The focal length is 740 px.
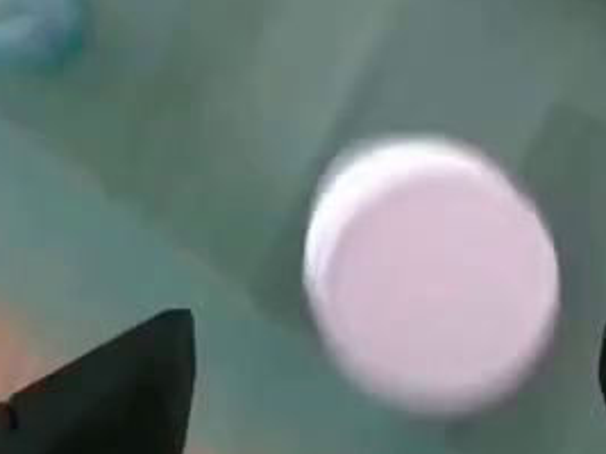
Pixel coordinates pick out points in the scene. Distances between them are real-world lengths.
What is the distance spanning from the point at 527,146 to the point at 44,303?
0.410ft

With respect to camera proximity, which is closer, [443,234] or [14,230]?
[443,234]

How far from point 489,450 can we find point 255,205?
0.086 metres

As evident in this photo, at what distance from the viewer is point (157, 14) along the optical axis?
177 mm

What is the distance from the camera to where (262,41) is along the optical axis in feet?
0.580

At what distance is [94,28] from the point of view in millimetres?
178

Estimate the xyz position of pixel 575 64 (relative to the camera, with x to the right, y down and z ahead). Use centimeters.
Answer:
(6.6, -3.9, 17.5)

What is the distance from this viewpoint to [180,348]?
98 millimetres

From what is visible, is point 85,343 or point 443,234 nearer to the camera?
point 443,234

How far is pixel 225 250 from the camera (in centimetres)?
18.2

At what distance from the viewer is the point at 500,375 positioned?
10.9cm

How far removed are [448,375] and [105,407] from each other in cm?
5.3

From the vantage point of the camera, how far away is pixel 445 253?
0.352ft

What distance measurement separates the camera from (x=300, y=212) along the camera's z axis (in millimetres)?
180

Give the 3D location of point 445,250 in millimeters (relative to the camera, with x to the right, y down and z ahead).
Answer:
(21, 3, 107)

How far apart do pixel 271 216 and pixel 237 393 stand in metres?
0.045

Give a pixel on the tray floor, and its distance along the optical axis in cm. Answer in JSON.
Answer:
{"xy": [248, 85], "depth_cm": 17.8}
